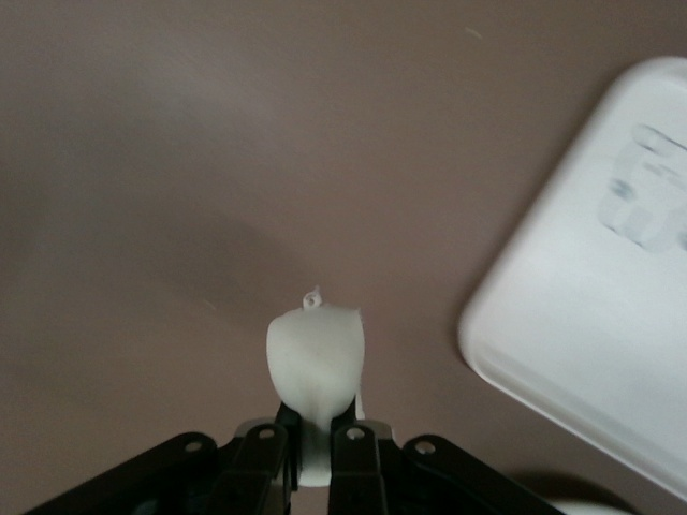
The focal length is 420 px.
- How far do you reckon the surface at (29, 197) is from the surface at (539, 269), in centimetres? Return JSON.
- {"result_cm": 34.3}
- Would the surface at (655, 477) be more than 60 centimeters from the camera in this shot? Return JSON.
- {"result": false}
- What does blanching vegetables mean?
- Briefly boiling, then chilling in ice water.
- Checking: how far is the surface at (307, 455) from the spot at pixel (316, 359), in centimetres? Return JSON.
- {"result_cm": 3.2}
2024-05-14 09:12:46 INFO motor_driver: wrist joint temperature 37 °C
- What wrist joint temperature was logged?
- The logged wrist joint temperature was 37 °C.
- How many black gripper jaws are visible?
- There are two black gripper jaws.
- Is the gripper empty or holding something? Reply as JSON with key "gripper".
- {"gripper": "holding something"}
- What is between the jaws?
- A soft-looking white object is held between the jaws.
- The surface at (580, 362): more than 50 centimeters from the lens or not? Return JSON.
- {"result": false}
